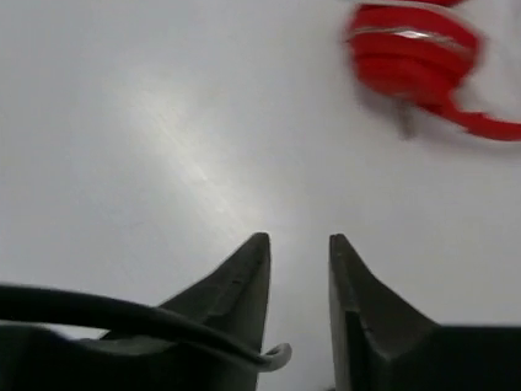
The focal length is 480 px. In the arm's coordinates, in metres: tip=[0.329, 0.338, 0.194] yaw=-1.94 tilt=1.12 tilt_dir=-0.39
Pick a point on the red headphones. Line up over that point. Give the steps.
Red headphones: at (417, 51)
Going straight down, the gripper lands at: (301, 278)
Offset right in the picture ≈ 0.070 m
Offset up in the picture ≈ 0.133 m
Picture right, in the arm's axes = (cos(yaw), sin(yaw)) = (cos(-1.94), sin(-1.94)) = (-0.361, -0.933)
Picture up, in the arm's axes = (-sin(yaw), cos(yaw)) = (0.933, -0.361)
Move = offset right × picture right + offset up × picture up = 0.070 × (-0.361, -0.933) + 0.133 × (0.933, -0.361) = (0.099, -0.113) m
Target = tip + move = (0.329, 0.338) + (0.099, -0.113) = (0.428, 0.225) m
Length of the move = √(0.099² + (-0.113)²) = 0.150 m
Lined up already (within 0.02 m)? 0.150 ≥ 0.02, so no
